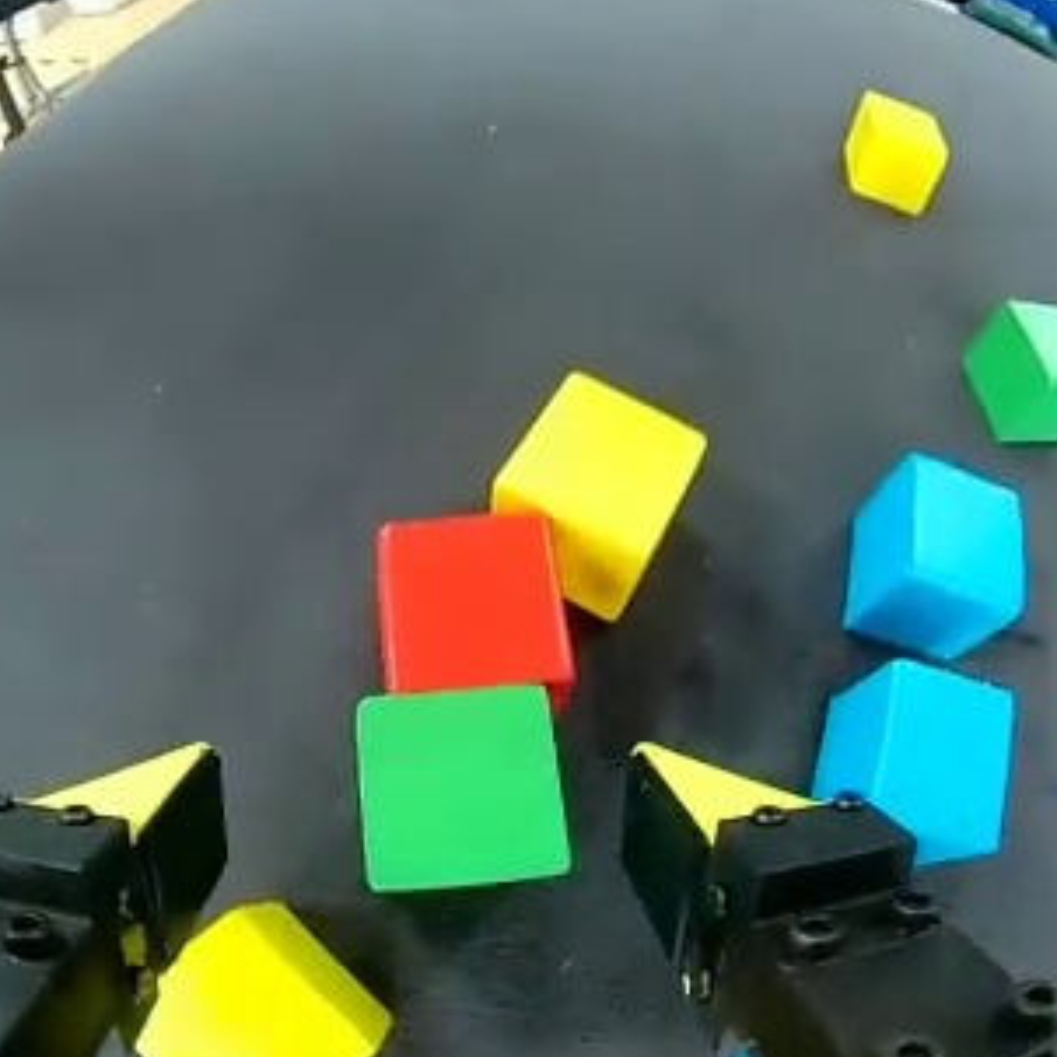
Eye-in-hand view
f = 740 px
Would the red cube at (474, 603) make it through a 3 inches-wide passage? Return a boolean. True
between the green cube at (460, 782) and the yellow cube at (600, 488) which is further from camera The yellow cube
